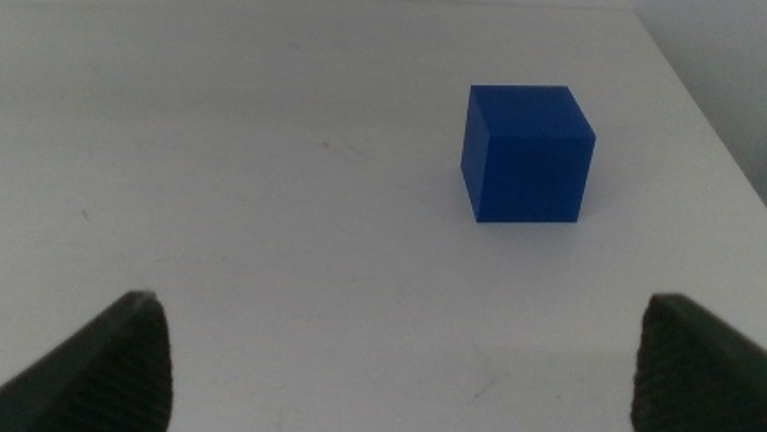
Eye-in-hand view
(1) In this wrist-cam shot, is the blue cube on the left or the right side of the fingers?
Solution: right
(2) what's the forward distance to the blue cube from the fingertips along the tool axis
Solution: 25.4 cm
